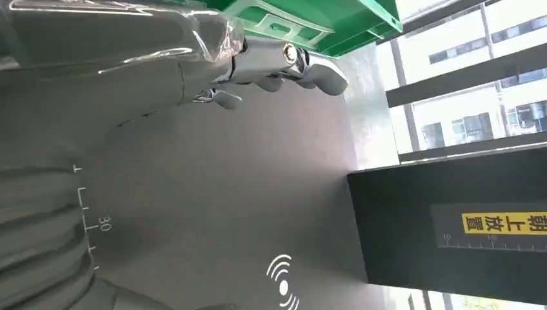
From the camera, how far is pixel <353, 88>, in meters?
0.513
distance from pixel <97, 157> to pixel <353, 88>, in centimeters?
45.8
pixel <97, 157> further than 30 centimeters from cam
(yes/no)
No.
